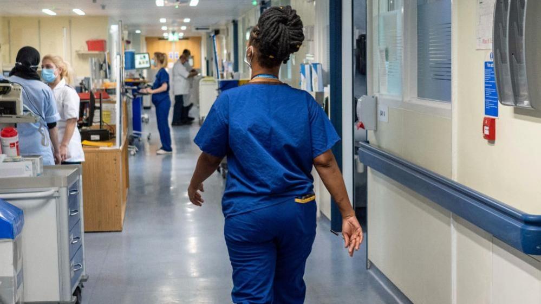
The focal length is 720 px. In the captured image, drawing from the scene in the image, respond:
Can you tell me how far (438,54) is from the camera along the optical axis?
11.6 feet

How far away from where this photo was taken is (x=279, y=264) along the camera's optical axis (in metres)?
2.70

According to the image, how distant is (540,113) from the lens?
2344mm

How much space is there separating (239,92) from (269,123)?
0.16 metres

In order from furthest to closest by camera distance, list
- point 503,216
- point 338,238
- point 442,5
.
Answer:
point 338,238 > point 442,5 > point 503,216

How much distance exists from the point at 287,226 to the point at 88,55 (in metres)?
15.2

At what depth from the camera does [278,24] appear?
256cm

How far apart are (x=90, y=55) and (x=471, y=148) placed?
49.3ft

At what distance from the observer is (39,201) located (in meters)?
3.66

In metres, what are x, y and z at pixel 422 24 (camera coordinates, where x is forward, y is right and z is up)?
(3.78, 0.80, 0.67)

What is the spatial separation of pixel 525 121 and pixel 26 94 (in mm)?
3343

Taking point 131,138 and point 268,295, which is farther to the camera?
point 131,138

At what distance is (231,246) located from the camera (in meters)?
2.63

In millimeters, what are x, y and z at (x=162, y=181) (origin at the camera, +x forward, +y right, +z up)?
(8742, -1312, -354)

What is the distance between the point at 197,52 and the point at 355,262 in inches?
1187

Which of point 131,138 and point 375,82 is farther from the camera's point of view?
point 131,138

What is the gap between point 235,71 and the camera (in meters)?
16.8

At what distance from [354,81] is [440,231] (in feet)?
8.72

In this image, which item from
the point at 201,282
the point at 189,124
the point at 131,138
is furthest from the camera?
the point at 189,124

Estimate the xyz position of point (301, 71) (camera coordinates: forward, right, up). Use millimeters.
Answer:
(6754, 294, 755)

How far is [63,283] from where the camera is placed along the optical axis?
372 centimetres

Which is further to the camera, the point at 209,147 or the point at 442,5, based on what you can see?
the point at 442,5

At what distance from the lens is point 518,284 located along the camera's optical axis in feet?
8.46
